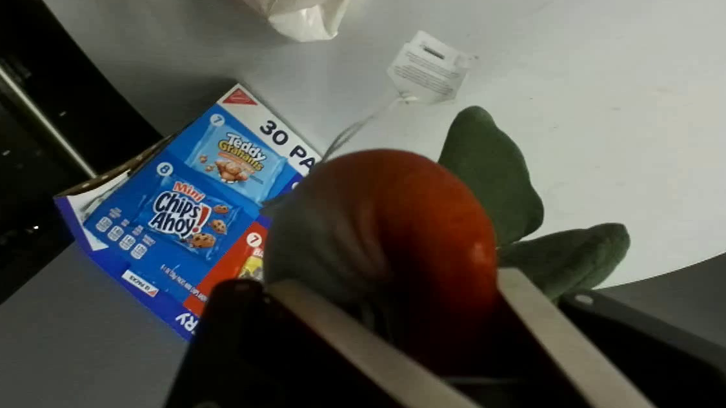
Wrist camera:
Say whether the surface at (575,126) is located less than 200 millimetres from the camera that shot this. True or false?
False

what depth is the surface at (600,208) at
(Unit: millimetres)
Somewhere near 398 millimetres.

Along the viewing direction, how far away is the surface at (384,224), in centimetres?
Depth: 12.0 centimetres.

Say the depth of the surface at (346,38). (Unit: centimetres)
Maybe 40.9 centimetres.

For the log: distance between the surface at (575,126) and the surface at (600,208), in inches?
They're about 3.3 inches apart.

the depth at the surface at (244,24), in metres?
0.456 metres.

